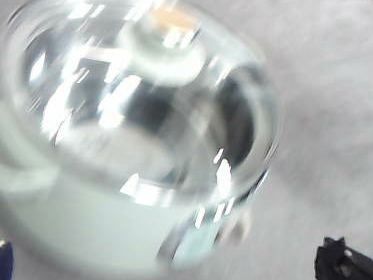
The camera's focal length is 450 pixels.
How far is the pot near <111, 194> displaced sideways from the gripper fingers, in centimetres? About 3.7 cm left, I think.
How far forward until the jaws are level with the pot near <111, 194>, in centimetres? The pot near <111, 194>: 15.8 cm.
